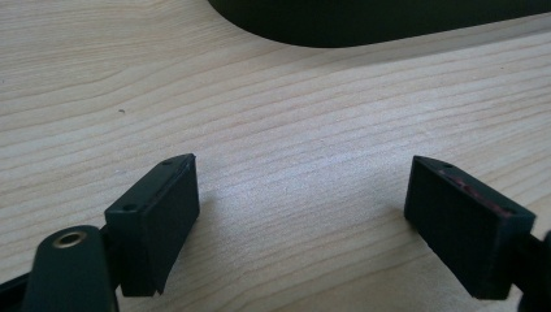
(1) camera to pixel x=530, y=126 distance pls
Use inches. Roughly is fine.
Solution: 5 in
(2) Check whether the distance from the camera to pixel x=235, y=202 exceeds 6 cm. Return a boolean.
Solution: true
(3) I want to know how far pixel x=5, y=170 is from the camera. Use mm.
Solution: 112 mm
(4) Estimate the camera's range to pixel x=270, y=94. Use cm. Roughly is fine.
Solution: 13 cm
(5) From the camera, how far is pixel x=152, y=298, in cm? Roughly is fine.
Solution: 9 cm
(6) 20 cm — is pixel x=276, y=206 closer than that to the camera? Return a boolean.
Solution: true
